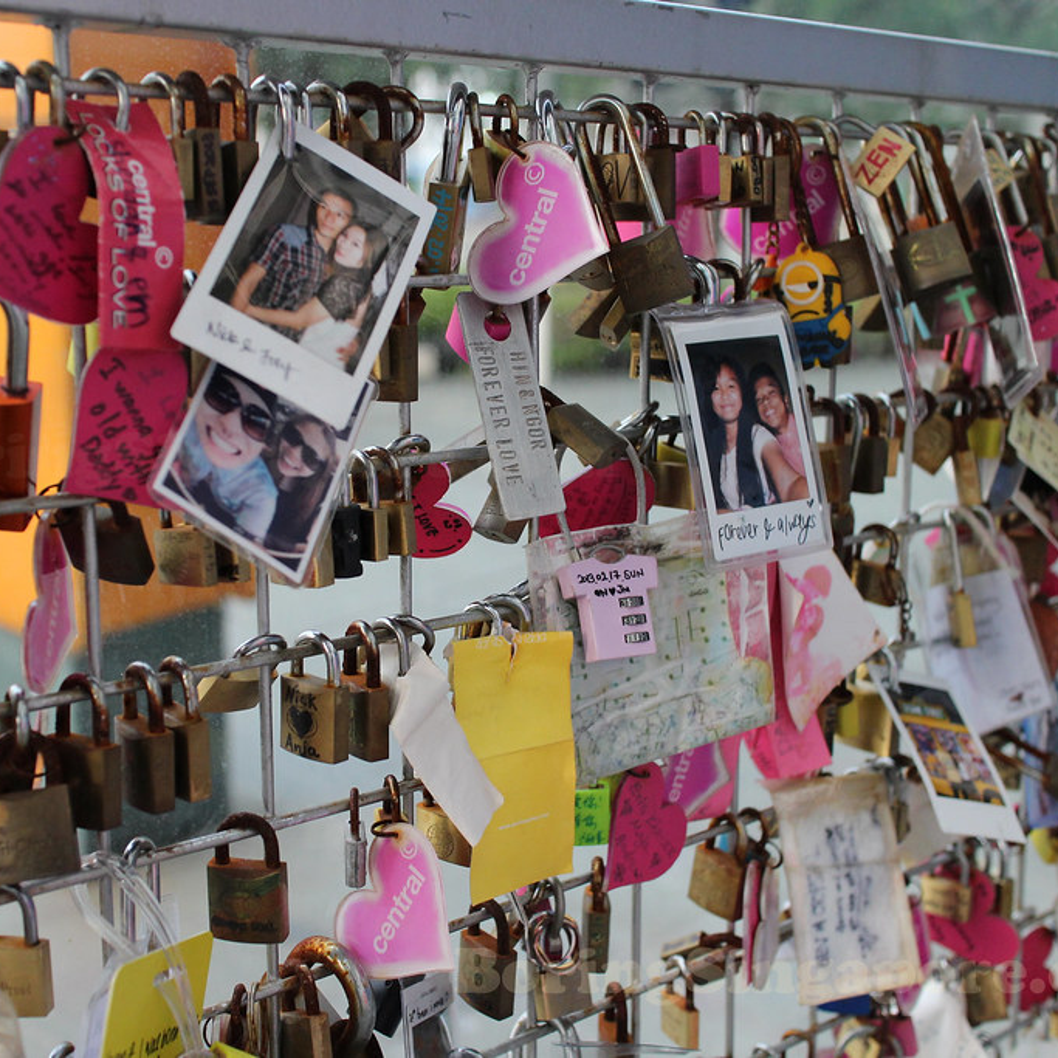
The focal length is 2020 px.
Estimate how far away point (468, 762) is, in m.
0.72
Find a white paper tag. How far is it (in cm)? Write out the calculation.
Location: (511, 411)
Opposite edges: (474, 293), (538, 516)
Size in pixels = sqrt((538 - 474)**2 + (516 - 293)**2) = 232 px
True size ~ 8.5 cm
Depth = focal length * true size / size in pixels = 2020 * 8.5 / 232 = 74.0 cm
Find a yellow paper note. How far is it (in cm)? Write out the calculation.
Location: (521, 752)
Opposite edges: (515, 642), (527, 882)
Size in pixels = sqrt((527 - 515)**2 + (882 - 642)**2) = 240 px
True size ~ 8.9 cm
Depth = focal length * true size / size in pixels = 2020 * 8.9 / 240 = 74.9 cm
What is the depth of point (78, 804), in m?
0.64
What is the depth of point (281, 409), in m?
0.67
